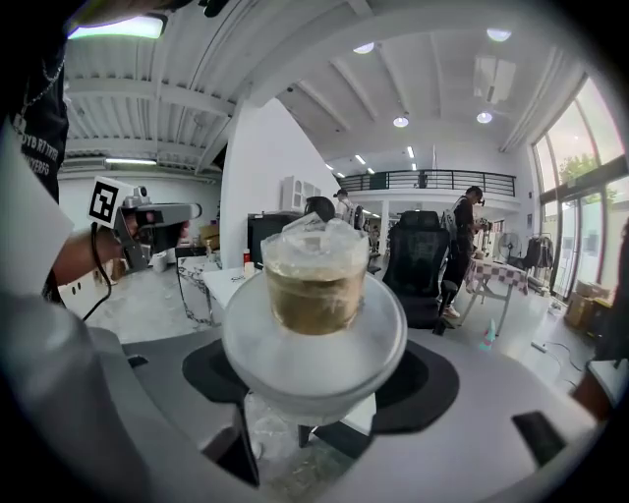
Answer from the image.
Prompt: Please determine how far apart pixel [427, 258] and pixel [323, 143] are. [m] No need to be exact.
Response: Approximately 8.52 m

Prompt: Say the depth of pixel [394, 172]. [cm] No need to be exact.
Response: Approximately 575 cm

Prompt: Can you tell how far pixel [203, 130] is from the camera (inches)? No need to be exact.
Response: Approximately 73 in

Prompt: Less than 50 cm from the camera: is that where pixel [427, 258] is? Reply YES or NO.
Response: NO

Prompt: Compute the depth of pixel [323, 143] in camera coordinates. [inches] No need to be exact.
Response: Approximately 282 in

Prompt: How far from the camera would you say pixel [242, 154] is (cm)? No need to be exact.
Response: Approximately 132 cm

